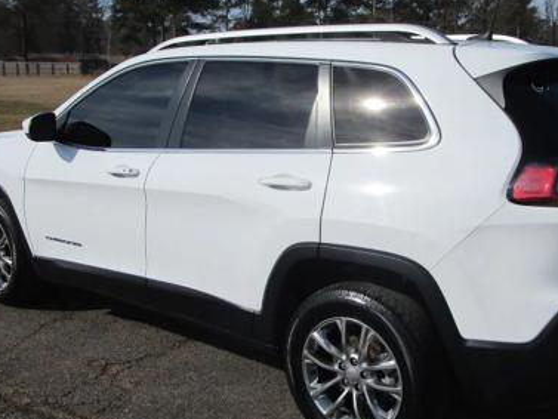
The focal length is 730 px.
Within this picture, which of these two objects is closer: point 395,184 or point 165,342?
point 395,184

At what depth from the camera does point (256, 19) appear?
79715 millimetres

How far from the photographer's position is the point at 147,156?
388 cm

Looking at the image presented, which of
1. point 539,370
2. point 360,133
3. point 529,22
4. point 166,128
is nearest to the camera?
point 539,370

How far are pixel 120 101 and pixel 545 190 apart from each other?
2.49m

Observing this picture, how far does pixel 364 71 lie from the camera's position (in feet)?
10.3

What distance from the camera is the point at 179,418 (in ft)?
11.3

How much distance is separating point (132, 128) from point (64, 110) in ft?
2.22

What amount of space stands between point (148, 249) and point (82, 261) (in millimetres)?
624

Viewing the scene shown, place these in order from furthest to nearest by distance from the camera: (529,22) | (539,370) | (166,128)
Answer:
(529,22)
(166,128)
(539,370)

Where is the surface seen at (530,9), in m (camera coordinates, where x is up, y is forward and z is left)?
(19.28, 69.51, -24.27)

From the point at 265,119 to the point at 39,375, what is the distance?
6.01 ft

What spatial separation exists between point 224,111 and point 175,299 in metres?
0.99

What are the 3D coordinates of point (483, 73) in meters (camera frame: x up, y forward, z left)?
(0.53, 2.84, -0.80)

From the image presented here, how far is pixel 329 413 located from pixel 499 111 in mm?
1457

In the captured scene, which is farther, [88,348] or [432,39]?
[88,348]

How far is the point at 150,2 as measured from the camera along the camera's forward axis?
79762mm

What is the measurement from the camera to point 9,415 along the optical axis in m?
3.49

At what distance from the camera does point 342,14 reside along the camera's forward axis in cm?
7280

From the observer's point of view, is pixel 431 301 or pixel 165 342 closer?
pixel 431 301

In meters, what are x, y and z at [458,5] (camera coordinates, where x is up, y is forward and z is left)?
(19.01, 67.59, -16.68)

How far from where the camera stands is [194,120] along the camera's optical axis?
12.3 ft

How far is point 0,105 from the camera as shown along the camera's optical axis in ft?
88.0
